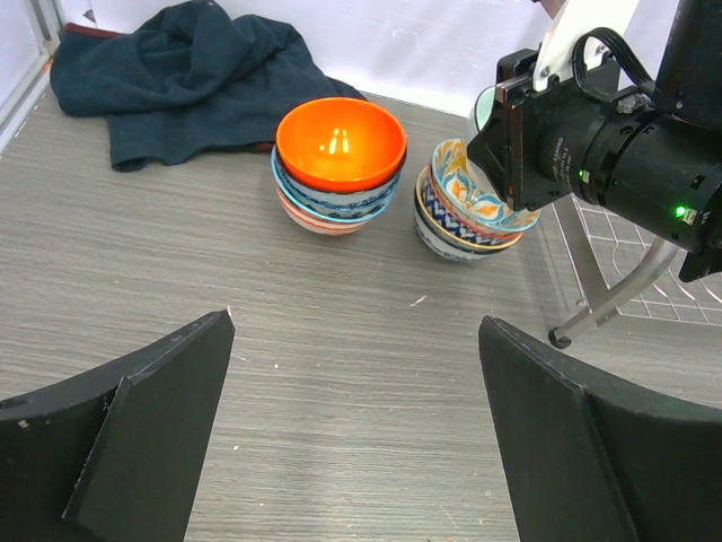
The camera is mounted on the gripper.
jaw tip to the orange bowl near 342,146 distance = 295 mm.
